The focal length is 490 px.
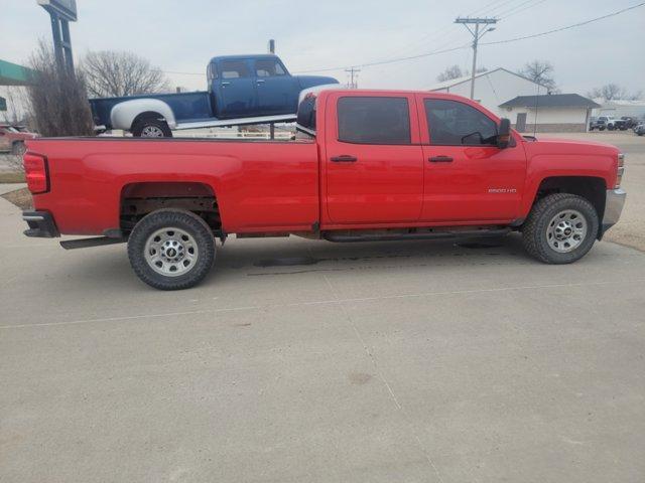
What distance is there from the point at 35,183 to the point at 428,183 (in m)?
3.86

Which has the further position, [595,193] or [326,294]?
[595,193]

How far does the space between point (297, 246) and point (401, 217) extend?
6.16ft

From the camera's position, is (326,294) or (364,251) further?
(364,251)

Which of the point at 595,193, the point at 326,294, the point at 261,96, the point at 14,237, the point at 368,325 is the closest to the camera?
the point at 368,325

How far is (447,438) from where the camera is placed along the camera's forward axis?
2.69 meters

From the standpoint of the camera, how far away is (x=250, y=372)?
11.1 ft

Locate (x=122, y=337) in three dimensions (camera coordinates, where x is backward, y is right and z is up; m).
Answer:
(-3.97, -1.60, -0.77)

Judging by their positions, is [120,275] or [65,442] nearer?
[65,442]

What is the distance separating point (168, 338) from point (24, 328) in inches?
51.7

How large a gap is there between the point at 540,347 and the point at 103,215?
4.04m

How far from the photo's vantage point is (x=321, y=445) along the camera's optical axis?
2641 millimetres

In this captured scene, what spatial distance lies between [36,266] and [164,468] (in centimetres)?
456

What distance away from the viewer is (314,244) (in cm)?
690

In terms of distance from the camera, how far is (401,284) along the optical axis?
517cm

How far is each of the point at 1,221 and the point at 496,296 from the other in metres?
8.35

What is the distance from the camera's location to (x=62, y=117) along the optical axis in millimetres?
11258

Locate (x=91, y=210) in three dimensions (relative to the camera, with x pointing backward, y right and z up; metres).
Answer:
(-4.74, -2.21, 0.29)

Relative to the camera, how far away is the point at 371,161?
514cm

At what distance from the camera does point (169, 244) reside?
16.4 ft

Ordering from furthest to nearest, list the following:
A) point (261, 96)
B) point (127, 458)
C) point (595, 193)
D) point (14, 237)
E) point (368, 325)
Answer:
1. point (261, 96)
2. point (14, 237)
3. point (595, 193)
4. point (368, 325)
5. point (127, 458)

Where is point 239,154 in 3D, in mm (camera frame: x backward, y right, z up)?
(-4875, -819, 859)

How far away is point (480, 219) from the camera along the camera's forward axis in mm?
5629
